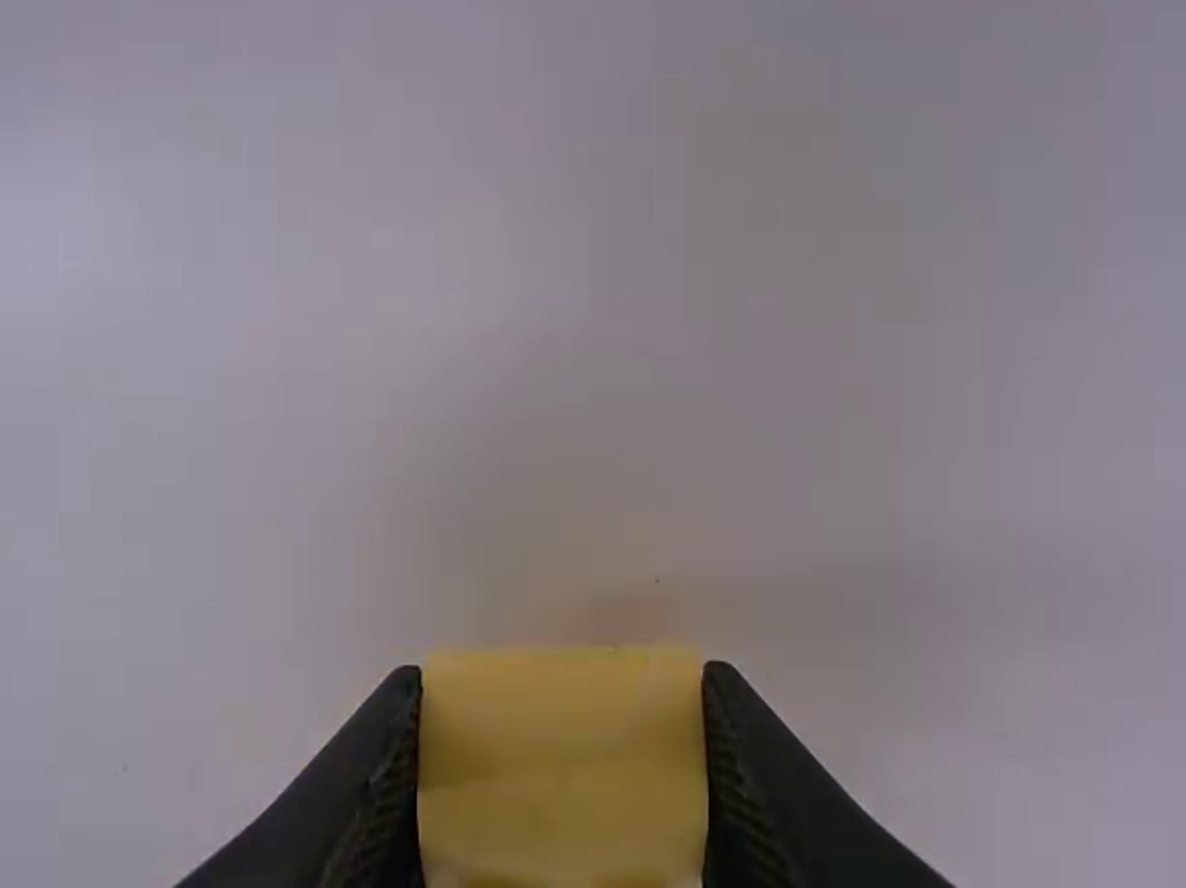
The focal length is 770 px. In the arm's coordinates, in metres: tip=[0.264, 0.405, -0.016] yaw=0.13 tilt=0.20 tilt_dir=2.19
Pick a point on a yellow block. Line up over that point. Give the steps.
Yellow block: at (560, 773)
Spot straight below the gripper: (567, 708)
Gap right in the picture: about 0.000 m
Gap up in the picture: about 0.001 m
Picture right, in the arm's axes = (cos(yaw), sin(yaw)) = (cos(0.13), sin(0.13)) = (0.992, 0.130)
Picture up, in the arm's axes = (-sin(yaw), cos(yaw)) = (-0.130, 0.992)
Move = gap right * picture right + gap up * picture up = 0.000 * (0.992, 0.130) + 0.001 * (-0.130, 0.992) = (0.000, 0.001) m
New position = tip + move = (0.264, 0.405) + (0.000, 0.001) = (0.264, 0.406) m
Length of the move = sqrt(0.000^2 + 0.001^2) = 0.001 m
Lined up before moving (within 0.02 m)? 0.001 < 0.02, so yes
